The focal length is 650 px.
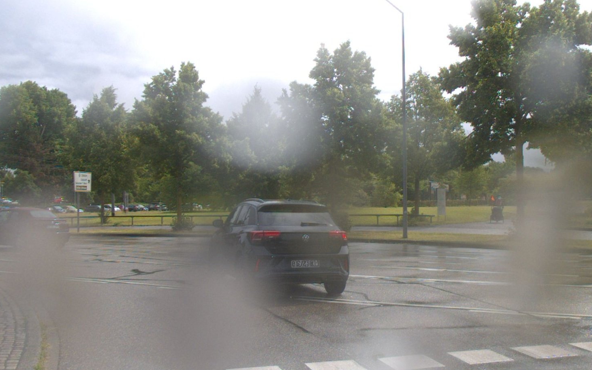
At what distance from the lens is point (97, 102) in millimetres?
49748

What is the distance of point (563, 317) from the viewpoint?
844cm

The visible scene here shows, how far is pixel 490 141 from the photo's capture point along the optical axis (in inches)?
1064

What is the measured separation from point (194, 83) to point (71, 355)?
32811 mm

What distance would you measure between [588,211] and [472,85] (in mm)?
23869

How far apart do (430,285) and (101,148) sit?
39.2m

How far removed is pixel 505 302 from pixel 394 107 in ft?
102

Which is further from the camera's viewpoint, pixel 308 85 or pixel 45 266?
pixel 308 85

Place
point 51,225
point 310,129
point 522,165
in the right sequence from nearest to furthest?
point 51,225 → point 522,165 → point 310,129

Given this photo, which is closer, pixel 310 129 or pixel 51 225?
pixel 51 225

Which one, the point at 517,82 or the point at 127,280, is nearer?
the point at 127,280

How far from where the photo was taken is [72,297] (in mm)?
10899

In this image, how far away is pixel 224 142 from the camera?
36.9 meters

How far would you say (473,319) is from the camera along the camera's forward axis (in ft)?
27.4

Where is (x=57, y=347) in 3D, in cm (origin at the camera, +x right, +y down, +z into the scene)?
(-248, 162, 695)

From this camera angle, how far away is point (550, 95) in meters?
23.7

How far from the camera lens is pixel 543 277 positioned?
44.7 ft

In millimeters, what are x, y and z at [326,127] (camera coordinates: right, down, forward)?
(1491, -2668, 31916)

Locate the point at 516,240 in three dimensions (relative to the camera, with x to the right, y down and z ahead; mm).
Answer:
(8735, 2094, 25445)

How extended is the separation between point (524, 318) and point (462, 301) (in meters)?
1.70

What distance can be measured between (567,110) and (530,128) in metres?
2.73

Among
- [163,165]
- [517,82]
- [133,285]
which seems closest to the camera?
[133,285]

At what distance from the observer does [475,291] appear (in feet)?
37.2
